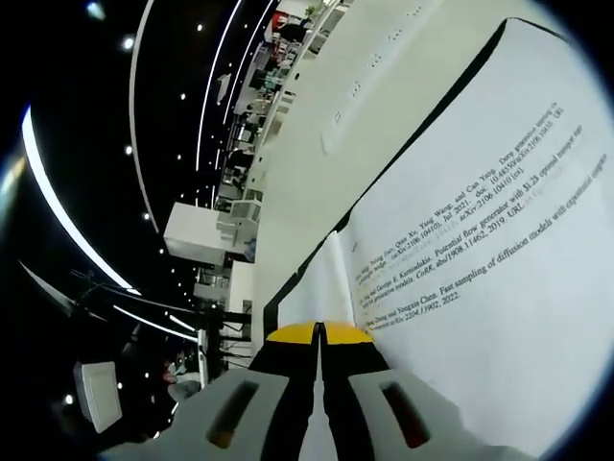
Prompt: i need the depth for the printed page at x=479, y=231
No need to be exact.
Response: 5 cm

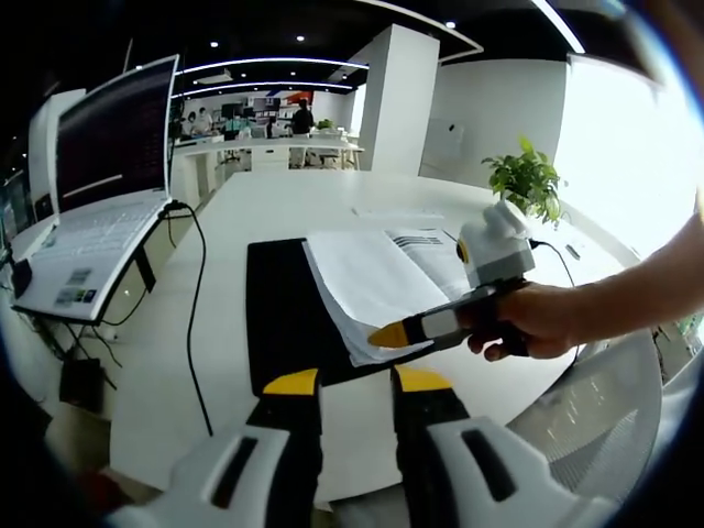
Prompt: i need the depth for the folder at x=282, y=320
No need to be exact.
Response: 29 cm

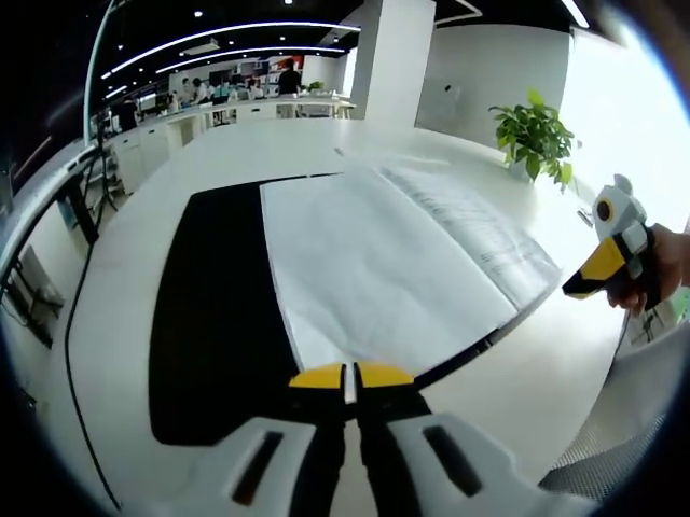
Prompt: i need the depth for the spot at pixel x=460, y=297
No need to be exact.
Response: 17 cm

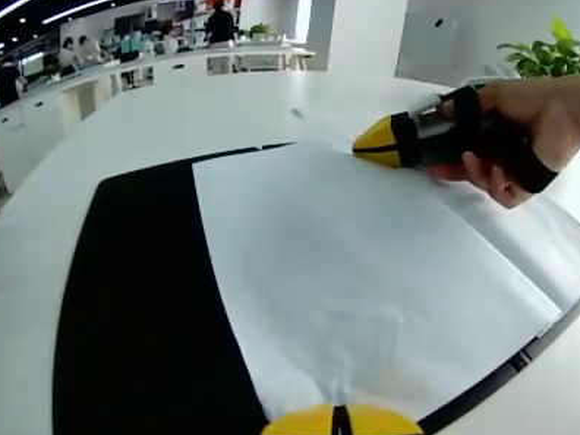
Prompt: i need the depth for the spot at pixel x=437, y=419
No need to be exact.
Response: 10 cm

